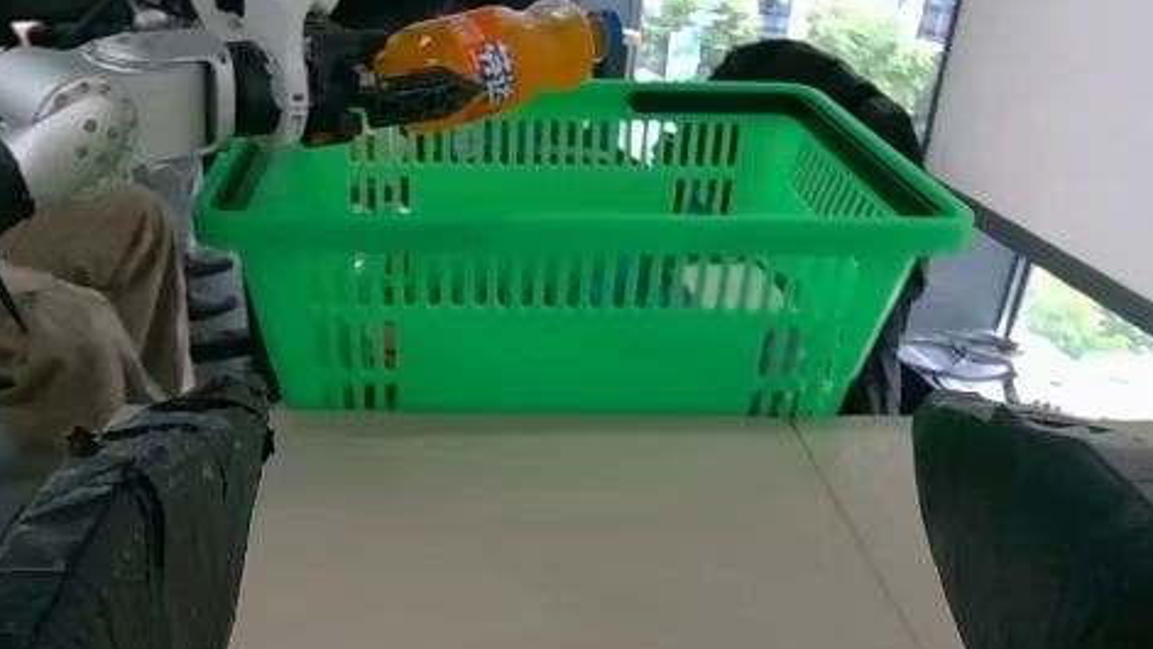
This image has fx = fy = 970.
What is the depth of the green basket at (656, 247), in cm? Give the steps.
Physical span ≈ 39.0 cm
Edges: (211, 243), (945, 251)
Span in the image = √((945 - 211)² + (251 - 243)²) = 734 px
Distance from the camera = focal length · physical span / span in the image = 970 · 39.0 / 734 = 51.5 cm
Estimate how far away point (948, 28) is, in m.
1.058
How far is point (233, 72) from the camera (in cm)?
44.7
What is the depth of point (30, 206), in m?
0.395
